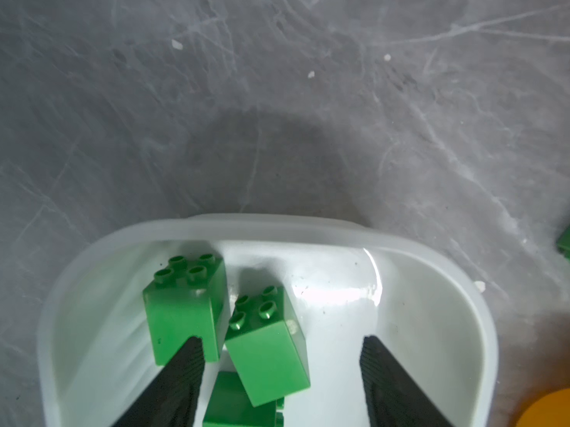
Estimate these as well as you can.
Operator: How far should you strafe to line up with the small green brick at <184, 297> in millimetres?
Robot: left 47
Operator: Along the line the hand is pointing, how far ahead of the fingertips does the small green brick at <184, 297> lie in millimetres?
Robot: 29
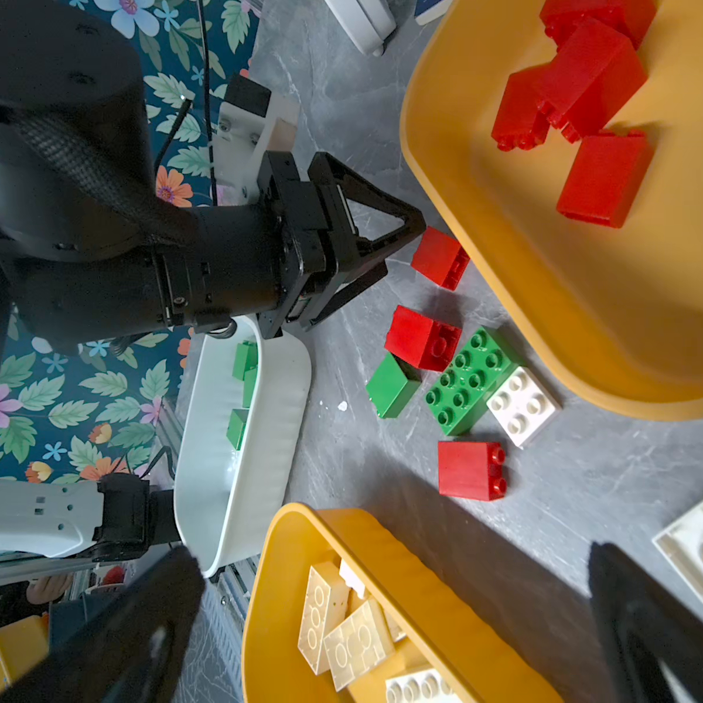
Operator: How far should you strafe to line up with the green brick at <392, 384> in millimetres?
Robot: right 8
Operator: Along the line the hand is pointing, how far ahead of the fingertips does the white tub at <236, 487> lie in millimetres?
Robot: 205
